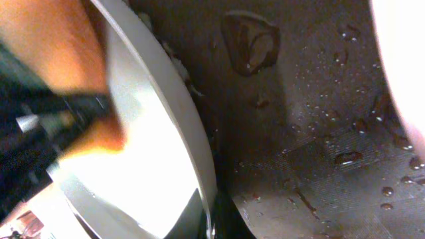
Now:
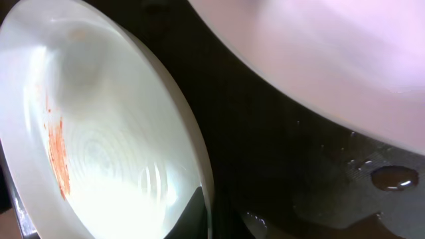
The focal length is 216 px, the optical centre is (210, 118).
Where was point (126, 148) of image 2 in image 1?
[183, 176]
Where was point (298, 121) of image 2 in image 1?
moved
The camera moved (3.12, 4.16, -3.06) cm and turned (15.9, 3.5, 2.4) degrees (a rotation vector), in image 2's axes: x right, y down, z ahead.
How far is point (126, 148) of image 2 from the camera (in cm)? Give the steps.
Same point in image 1: (183, 176)
Lens distortion: small
With the camera's turn undone = (183, 176) rotated by (-15.9, -3.5, -2.4) degrees = (169, 250)
Parallax in y = 250 - 148 = 102 px
Pixels from centre = 250 - 118 = 132 px
Depth = (focal length * move down - pixels from centre * move ahead) / parallax = (216 * 4.16 - 132 * (-3.06)) / 102 = (898.56 - (-403.92)) / 102 = 1302.48 / 102 = 12.8 cm
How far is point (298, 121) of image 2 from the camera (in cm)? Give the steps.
Same point in image 1: it moved, so can't triangulate
Depth ~ 7.8 cm
